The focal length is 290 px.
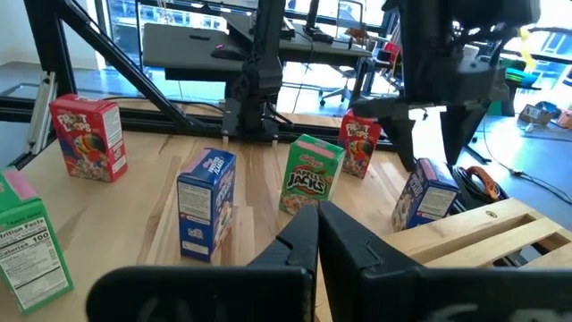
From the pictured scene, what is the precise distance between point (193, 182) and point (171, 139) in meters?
0.340

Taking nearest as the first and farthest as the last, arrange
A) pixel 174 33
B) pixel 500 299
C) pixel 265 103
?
pixel 500 299 → pixel 265 103 → pixel 174 33

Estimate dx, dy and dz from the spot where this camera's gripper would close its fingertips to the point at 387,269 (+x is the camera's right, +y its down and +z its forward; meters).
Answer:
(0.009, 0.003, -0.052)

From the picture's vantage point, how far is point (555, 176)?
2812mm

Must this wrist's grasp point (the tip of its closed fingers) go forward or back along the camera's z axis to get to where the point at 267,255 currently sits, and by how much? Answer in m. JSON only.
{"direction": "back", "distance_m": 0.045}

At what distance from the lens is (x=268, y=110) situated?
712 millimetres

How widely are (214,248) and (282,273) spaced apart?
349 millimetres

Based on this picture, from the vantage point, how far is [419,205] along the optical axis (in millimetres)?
396

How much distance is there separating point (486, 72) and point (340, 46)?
836 millimetres

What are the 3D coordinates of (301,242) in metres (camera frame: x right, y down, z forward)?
(0.002, 0.020, 0.070)

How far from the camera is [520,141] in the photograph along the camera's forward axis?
3504 mm

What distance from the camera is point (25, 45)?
298.7 cm

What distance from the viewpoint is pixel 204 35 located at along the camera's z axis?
1.190 metres

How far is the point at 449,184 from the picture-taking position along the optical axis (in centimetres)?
37.6

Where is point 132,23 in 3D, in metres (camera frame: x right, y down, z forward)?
(-1.721, -1.492, 3.114)

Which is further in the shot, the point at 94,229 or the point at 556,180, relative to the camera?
the point at 556,180

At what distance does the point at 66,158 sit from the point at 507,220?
0.565 metres

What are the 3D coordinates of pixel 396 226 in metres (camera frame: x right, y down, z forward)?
(0.170, 0.106, 0.469)

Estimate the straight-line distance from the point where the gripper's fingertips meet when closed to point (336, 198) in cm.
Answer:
42.1

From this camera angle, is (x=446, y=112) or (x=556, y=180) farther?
(x=556, y=180)

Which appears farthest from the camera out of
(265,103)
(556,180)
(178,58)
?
(556,180)

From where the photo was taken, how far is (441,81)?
1.027 feet

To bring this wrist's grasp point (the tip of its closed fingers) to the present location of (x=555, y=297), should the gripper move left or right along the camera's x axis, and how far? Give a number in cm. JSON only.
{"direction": "right", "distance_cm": 2.2}

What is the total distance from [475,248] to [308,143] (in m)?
0.247

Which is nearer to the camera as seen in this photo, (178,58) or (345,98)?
(178,58)

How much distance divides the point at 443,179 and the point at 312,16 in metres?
1.257

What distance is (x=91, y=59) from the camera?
3142 millimetres
